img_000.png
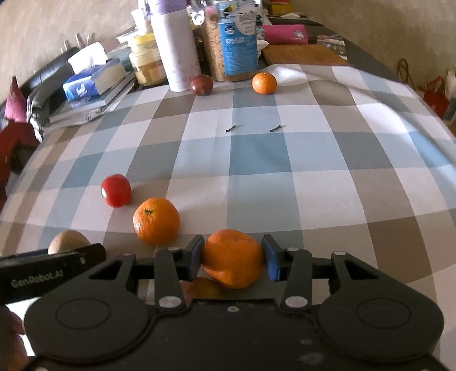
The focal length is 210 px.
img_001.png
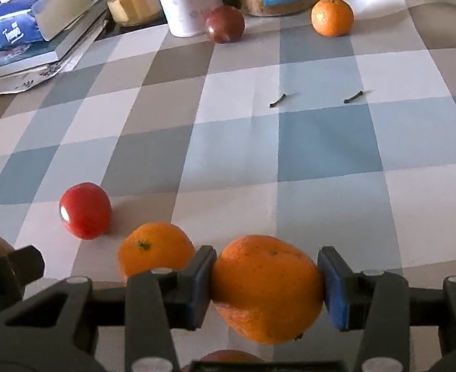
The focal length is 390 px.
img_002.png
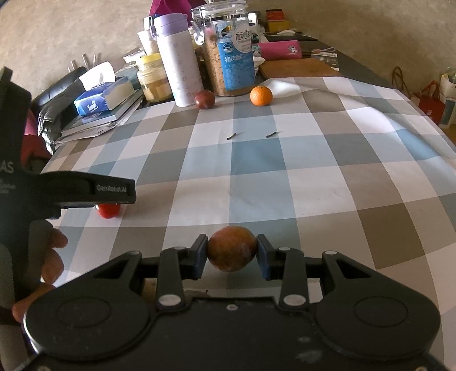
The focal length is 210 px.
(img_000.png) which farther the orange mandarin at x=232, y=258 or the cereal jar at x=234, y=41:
The cereal jar
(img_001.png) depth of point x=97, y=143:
31.3 cm
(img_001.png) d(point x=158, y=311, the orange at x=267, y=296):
4.6 cm
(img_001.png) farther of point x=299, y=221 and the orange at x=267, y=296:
Point x=299, y=221
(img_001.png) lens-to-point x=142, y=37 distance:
42.9 cm
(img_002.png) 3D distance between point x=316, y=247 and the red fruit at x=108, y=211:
22.8 cm
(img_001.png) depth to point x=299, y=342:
17.3 cm
